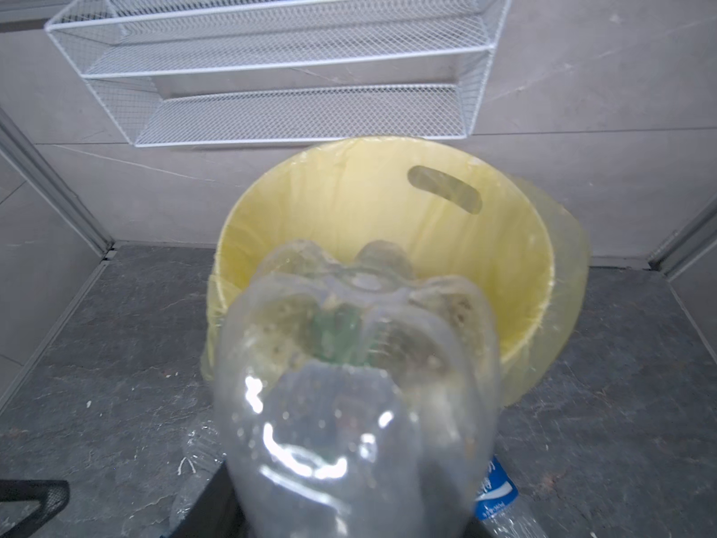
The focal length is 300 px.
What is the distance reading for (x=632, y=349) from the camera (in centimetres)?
50.3

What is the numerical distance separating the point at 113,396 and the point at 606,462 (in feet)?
2.357

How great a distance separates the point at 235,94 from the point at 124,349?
457 millimetres

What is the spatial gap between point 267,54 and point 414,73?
0.202 metres

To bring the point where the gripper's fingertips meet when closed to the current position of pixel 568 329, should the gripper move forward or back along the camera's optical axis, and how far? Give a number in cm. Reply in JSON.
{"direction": "forward", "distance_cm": 12.3}

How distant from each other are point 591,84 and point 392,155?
284 mm

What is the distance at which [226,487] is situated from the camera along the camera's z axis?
64 millimetres

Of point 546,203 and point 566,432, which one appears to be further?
point 566,432

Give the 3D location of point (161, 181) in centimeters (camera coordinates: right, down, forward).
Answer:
(-39.3, -16.2, 56.2)

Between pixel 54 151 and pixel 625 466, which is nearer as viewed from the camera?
pixel 625 466

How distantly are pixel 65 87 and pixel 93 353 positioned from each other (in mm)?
424

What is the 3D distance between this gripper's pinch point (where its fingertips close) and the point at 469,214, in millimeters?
288

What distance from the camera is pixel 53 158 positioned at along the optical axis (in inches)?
21.13

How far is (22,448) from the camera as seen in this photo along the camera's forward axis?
1.361 feet

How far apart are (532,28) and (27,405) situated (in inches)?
35.28

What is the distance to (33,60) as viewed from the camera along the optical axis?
1.344 feet

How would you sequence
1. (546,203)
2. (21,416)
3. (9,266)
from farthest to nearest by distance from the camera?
(9,266) → (21,416) → (546,203)

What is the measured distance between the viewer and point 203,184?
0.560m

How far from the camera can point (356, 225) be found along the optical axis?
0.404 metres

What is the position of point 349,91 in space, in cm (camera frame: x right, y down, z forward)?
(-1.6, -23.3, 42.3)

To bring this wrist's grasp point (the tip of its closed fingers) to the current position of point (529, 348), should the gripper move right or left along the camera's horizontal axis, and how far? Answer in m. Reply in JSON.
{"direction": "right", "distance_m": 0.112}

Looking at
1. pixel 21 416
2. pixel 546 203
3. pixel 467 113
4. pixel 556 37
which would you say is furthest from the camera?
pixel 21 416

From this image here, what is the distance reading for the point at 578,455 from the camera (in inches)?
16.43

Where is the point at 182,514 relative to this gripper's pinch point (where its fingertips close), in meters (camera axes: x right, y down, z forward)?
(-0.193, 0.213, 0.233)

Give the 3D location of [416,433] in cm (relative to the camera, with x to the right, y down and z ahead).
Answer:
(1.1, 3.1, 6.1)

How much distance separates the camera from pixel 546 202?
25.5 cm
